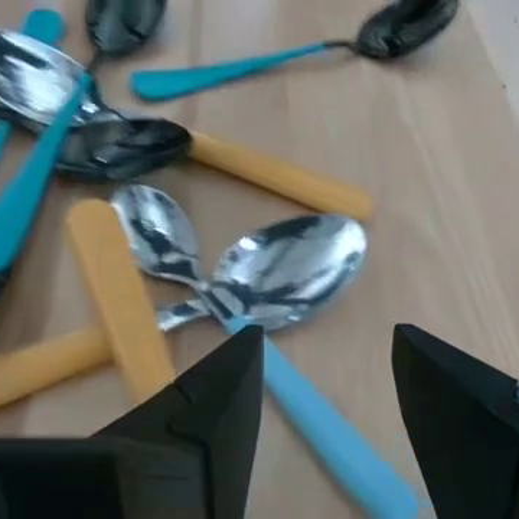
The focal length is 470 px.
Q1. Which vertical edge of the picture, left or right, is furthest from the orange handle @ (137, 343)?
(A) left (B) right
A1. B

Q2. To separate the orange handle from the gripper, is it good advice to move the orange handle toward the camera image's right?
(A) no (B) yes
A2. A

